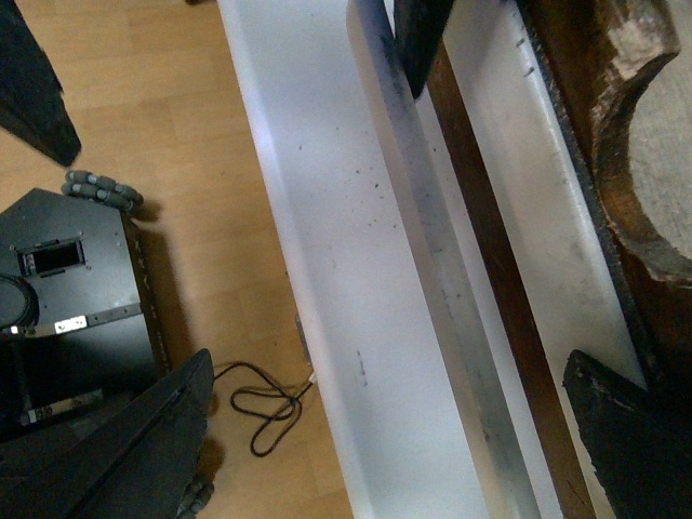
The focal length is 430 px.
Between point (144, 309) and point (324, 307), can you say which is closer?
point (324, 307)

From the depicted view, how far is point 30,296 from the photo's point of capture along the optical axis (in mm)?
757

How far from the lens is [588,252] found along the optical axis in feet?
0.320

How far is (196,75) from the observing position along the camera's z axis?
1039 millimetres

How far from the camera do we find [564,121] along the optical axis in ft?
0.319

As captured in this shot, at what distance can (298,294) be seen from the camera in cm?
26.0

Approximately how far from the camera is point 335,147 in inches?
10.82

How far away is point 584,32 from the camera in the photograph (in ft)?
0.285

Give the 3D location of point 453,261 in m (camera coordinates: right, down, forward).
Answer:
(0.025, -0.001, 0.102)

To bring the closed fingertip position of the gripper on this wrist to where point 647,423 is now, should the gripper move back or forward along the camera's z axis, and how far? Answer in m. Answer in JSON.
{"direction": "back", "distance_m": 0.024}

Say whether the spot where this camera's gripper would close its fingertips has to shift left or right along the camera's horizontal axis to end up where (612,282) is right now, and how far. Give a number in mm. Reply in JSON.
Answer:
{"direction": "right", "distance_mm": 52}

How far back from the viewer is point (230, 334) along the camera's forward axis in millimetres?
971

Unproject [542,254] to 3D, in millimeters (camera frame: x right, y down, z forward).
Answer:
(52, -3, 113)

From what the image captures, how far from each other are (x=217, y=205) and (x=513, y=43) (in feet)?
3.183

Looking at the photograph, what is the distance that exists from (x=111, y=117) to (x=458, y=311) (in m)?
1.114

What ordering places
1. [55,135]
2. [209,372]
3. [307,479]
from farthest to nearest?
[307,479] → [55,135] → [209,372]

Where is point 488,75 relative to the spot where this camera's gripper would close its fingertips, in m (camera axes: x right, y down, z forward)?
(0.030, -0.073, 0.013)

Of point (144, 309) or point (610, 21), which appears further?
point (144, 309)

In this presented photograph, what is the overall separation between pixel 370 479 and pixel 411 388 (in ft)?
0.184

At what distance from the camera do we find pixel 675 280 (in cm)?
8.4

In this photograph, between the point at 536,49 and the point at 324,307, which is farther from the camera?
the point at 324,307

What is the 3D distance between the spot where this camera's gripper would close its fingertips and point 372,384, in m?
0.161

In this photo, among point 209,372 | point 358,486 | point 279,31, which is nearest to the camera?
point 209,372

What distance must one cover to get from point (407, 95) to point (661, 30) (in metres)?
0.049

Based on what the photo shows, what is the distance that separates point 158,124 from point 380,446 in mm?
987

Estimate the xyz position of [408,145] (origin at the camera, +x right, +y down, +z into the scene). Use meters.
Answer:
(0.015, -0.028, 0.101)
